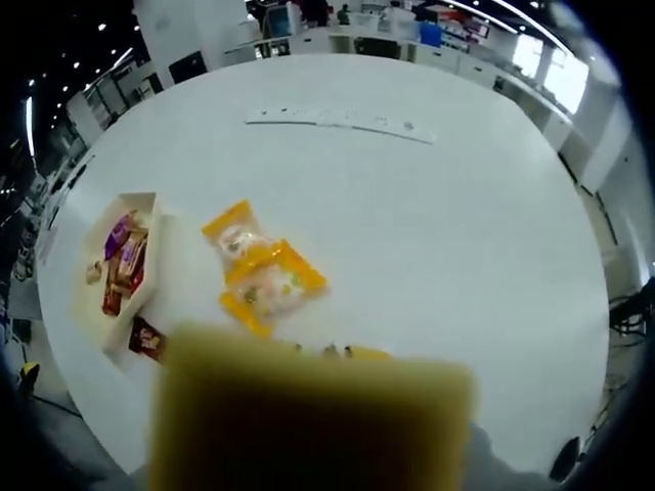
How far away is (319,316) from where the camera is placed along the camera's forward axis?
0.496ft

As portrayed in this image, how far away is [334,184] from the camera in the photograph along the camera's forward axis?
0.209 meters

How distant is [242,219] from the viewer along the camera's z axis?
183 mm

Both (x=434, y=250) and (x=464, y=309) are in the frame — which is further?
(x=434, y=250)

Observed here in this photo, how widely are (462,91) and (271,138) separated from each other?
538 millimetres

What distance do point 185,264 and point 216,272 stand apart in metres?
0.041

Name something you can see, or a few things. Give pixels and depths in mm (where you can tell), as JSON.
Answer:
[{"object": "blurred tan block", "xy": [307, 414]}, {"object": "container", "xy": [154, 268], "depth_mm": 161}, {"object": "red packet", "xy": [146, 339]}, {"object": "pale strip", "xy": [338, 123], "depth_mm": 266}]

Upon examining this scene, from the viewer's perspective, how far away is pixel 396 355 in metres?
0.134

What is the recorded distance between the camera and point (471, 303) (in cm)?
14.4

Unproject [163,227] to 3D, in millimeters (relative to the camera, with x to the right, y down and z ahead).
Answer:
(-191, -28, 202)

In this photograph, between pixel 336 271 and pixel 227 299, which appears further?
pixel 336 271

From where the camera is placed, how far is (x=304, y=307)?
155 mm

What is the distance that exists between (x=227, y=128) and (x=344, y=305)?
1.089 feet

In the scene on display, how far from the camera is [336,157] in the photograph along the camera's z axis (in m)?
0.229

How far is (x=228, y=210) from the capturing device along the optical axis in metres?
0.186

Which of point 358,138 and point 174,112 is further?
point 174,112

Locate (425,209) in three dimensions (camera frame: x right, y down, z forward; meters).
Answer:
(0.097, -0.040, 0.189)

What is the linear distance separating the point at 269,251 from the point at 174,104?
730 millimetres
